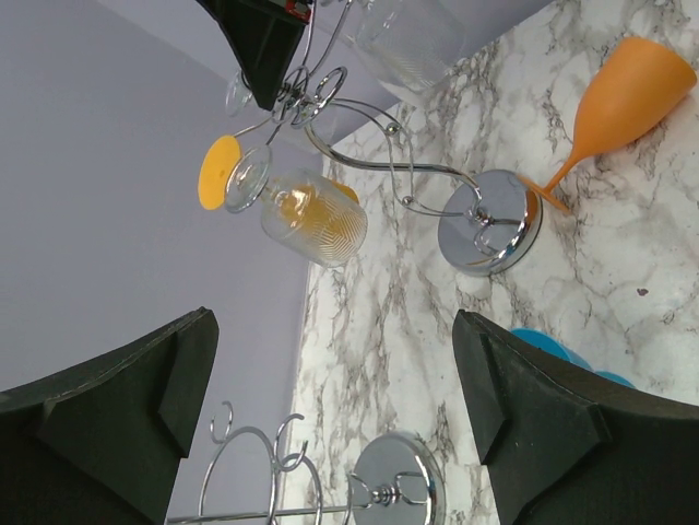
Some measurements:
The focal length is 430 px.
The spot at (465, 131) and the spot at (133, 421): which of them is farther from the lens? Answer: the spot at (465, 131)
please estimate depth for the spot at (30, 78) Answer: 61.5 centimeters
Which one is closer to the lens, the spot at (145, 23) or the spot at (30, 501), in this image? Answer: the spot at (30, 501)
